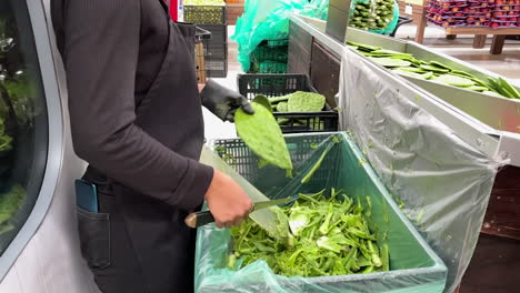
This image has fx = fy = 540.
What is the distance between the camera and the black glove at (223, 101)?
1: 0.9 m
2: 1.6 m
2: 1.6 m
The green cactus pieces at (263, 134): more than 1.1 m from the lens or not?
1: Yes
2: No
1: Yes
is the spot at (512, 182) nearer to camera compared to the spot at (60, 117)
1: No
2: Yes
2: Yes
